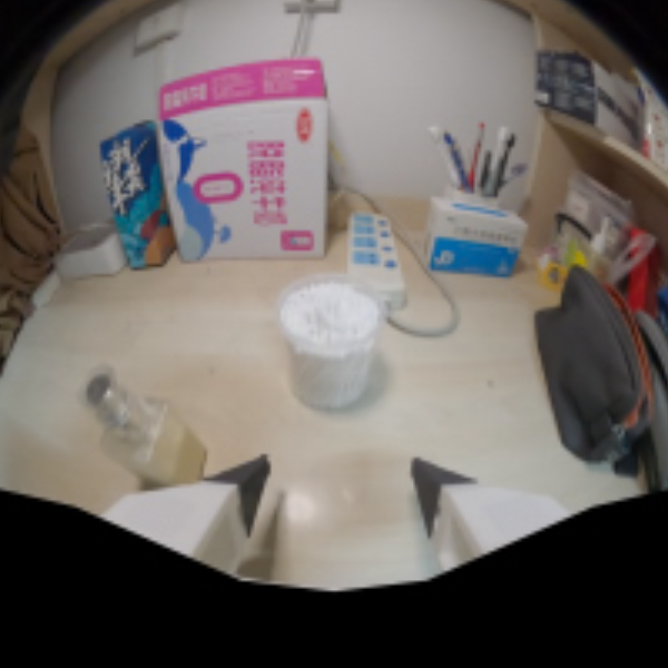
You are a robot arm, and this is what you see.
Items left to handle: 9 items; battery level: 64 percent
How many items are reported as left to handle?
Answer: 9 items
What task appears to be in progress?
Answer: The gripper appears to be approaching the round container on the desk, possibly to grasp it.
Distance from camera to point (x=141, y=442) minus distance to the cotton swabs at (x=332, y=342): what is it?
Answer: -6.0 cm
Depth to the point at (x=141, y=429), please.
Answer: 13.1 cm
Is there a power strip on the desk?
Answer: Yes, there is.
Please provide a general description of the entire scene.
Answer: A light wooden desk stands against a pale wall, with a round clear container of white sticks near its centre and a pump bottle to the left. Boxes, a power strip and a group of pens are arranged towards the back, while a dark zippered pouch and assorted items occupy the right side. Two gripper jaws extend into the view from the bottom.
